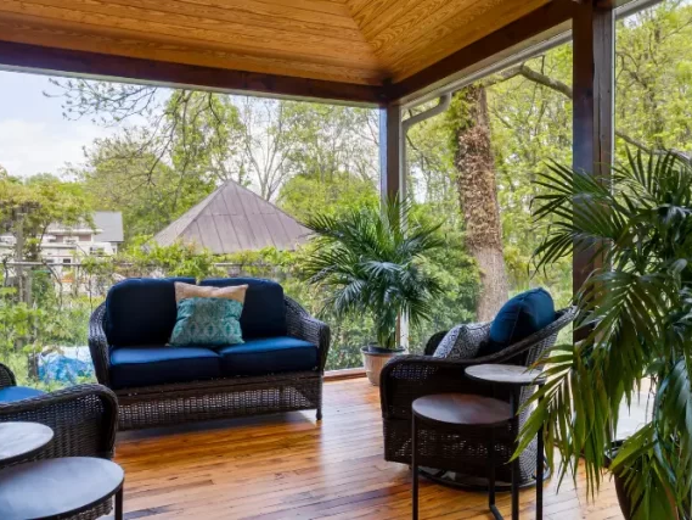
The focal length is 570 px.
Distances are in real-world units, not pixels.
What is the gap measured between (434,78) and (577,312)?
300 cm

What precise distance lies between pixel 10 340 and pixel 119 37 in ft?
8.18

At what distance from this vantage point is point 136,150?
5.29 meters

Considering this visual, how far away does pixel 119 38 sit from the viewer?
4.06 meters

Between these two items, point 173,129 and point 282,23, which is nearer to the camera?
point 282,23

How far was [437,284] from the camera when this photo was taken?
14.5 ft

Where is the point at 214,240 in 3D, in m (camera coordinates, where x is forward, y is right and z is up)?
(5.03, -1.17, 0.17)

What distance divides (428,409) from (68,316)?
3.42 metres

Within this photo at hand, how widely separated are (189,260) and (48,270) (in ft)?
3.66

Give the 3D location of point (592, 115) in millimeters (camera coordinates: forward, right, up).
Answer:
(3123, 1321, 777)

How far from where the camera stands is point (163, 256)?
483cm

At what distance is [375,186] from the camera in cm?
622

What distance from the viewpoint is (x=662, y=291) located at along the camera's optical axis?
1675 millimetres

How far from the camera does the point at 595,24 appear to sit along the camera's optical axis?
308 cm

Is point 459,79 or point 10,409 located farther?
point 459,79

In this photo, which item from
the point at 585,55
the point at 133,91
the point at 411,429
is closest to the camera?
the point at 411,429

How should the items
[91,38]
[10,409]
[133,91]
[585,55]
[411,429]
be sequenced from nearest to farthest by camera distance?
[10,409], [411,429], [585,55], [91,38], [133,91]

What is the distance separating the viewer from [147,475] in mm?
2906

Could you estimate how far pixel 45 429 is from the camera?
1.69m

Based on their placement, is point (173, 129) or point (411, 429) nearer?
point (411, 429)

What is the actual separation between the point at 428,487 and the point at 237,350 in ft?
5.01

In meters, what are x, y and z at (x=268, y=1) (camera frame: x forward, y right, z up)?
(3.82, -0.53, 1.73)

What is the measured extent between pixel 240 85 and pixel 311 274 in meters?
1.63
